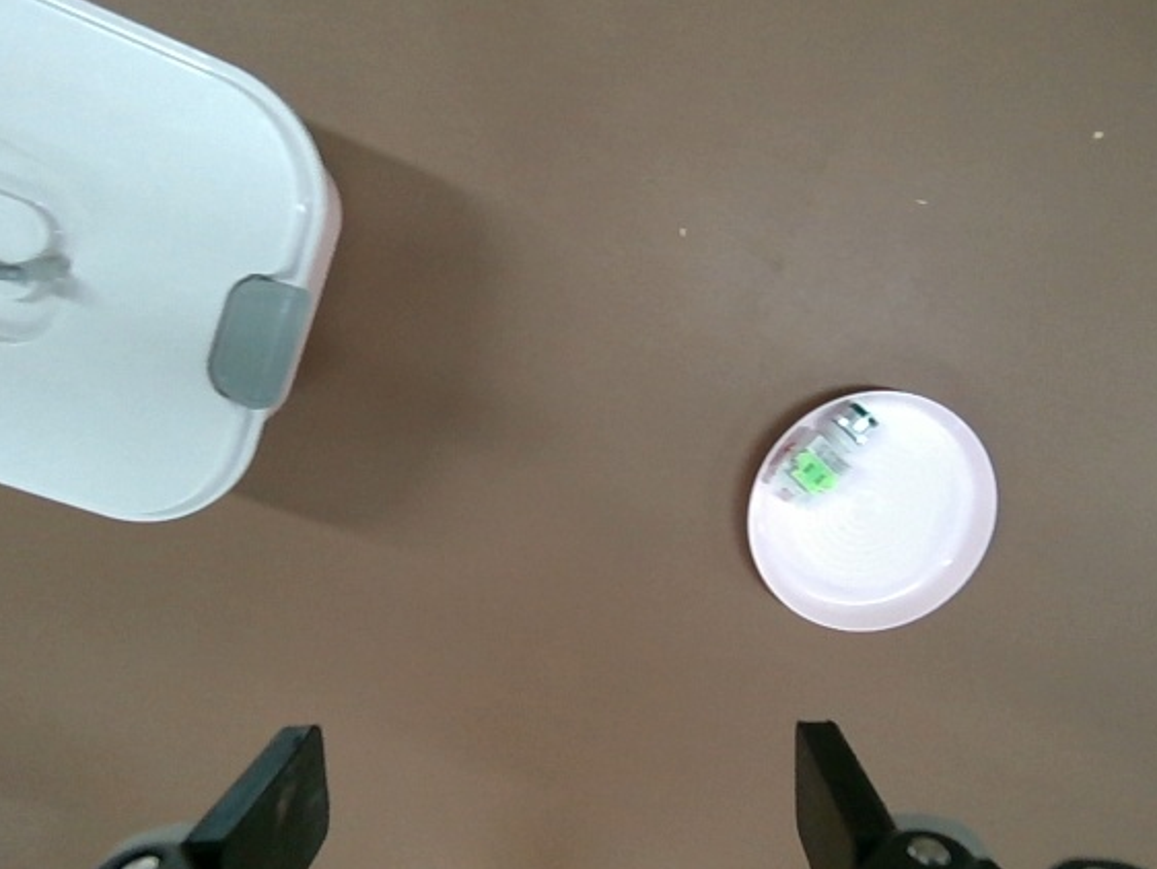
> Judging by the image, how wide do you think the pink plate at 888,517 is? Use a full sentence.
Measured across, the pink plate at 888,517 comes to 18.7 cm.
